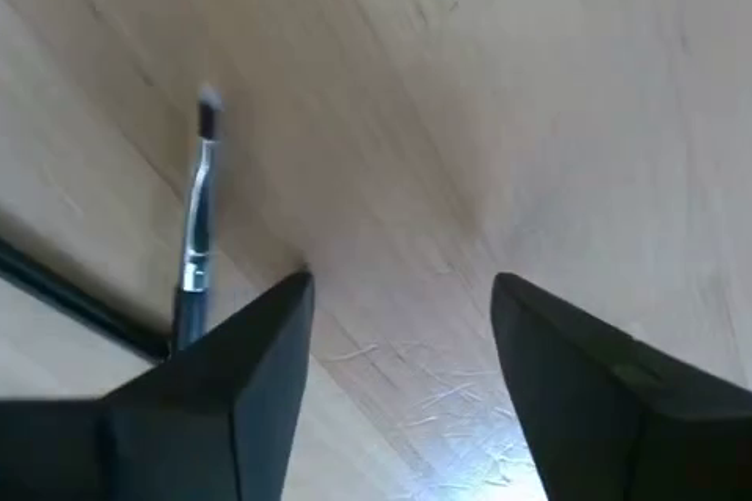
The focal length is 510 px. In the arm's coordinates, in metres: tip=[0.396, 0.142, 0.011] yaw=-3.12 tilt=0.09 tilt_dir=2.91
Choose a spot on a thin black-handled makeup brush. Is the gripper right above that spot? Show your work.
Thin black-handled makeup brush: at (193, 278)
Spot straight below the gripper: (404, 301)
Error right in the image ≈ -0.043 m
Error up in the image ≈ 0.011 m
Image right, in the arm's axes = (cos(yaw), sin(yaw)) = (cos(-3.12), sin(-3.12)) = (-1.000, -0.022)
Image up, in the arm's axes = (-sin(yaw), cos(yaw)) = (0.022, -1.000)
Move = error right * image right + error up * image up = -0.043 * (-1.000, -0.022) + 0.011 * (0.022, -1.000) = (0.043, -0.010) m
Target = tip + move = (0.396, 0.142) + (0.043, -0.010) = (0.439, 0.132) m
Length of the move = sqrt(0.043^2 + (-0.010)^2) = 0.044 m
Lined up (within 0.02 m)? 0.044 >= 0.02, so no
